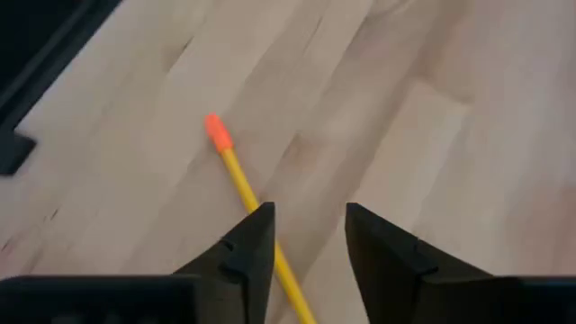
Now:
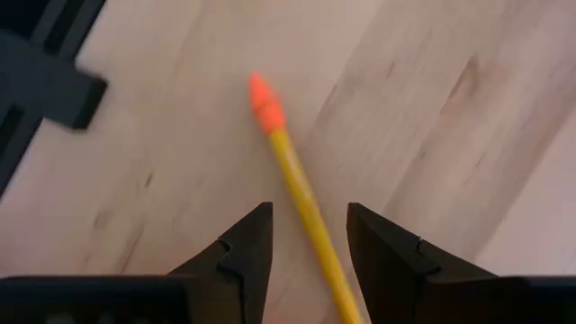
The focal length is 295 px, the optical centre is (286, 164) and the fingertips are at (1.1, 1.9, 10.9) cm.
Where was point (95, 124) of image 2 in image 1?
[21, 172]
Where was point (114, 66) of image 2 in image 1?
[44, 129]
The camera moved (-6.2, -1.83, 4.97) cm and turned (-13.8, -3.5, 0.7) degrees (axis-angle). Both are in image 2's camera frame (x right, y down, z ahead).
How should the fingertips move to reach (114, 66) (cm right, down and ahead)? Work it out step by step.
Match in image 1: (44, 129)
Lens distortion: small
Without the rotation = (44, 129) rotated by (13.8, 3.5, -0.7) degrees = (59, 60)
Parallax in x = 59 − 114 = -55 px
Pixels from centre = 59 − 286 = -227 px
Depth = (focal length × move right − pixels from centre × move ahead) ÷ parallax = (295 × (-6.2) − (-227) × 4.97) ÷ (-55) = (-1829 − (-1128.19)) ÷ (-55) = -700.81 ÷ (-55) = 12.7 cm
Right of the camera = (x − centre x) × depth ÷ focal length = (114 − 286) × 12.7 ÷ 295 = -7.4 cm
Down from the camera = (y − centre y) × depth ÷ focal length = (66 − 164) × 12.7 ÷ 295 = -4.2 cm
Offset = (right, down, depth) − fingertips = (-7.4, -4.2, 12.7) − (1.1, 1.9, 10.9) = (-8.5, -6.1, 1.8) cm
Is that point where the fingertips would close? no
